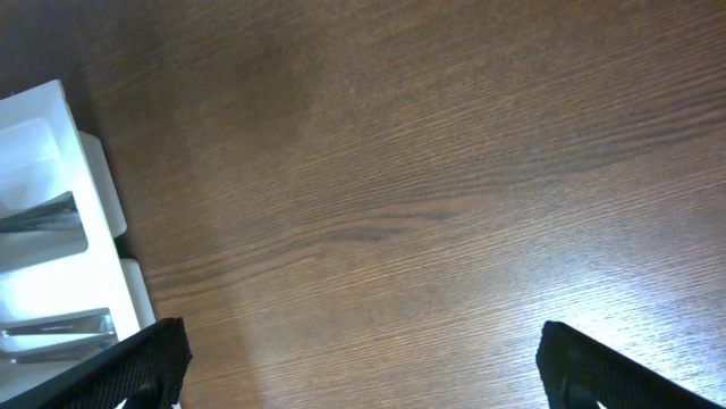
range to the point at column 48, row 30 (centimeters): 30
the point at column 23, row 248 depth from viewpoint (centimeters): 31
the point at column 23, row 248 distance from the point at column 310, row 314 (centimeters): 25
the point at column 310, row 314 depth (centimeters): 28
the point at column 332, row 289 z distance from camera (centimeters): 28
